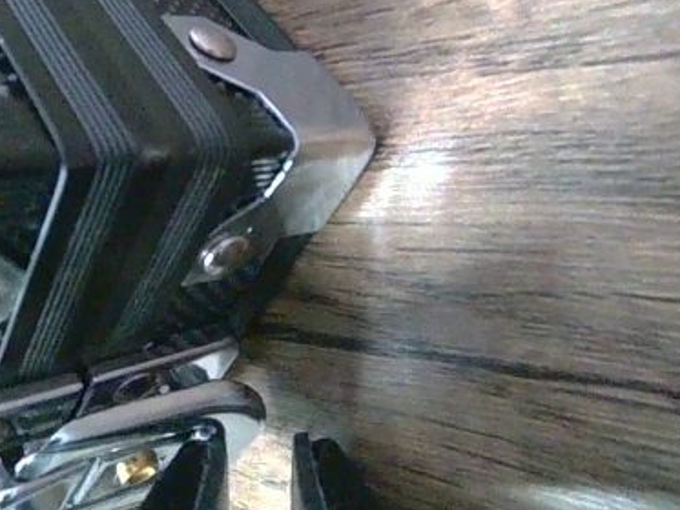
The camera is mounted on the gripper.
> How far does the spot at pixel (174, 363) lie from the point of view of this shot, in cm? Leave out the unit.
8.8
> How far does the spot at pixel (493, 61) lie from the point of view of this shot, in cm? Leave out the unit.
7.4
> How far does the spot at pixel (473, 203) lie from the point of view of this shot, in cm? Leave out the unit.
7.8
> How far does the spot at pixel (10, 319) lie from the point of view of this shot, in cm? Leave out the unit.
6.4
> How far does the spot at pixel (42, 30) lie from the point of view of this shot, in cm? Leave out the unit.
6.2
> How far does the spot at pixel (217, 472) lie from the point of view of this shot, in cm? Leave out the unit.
8.1
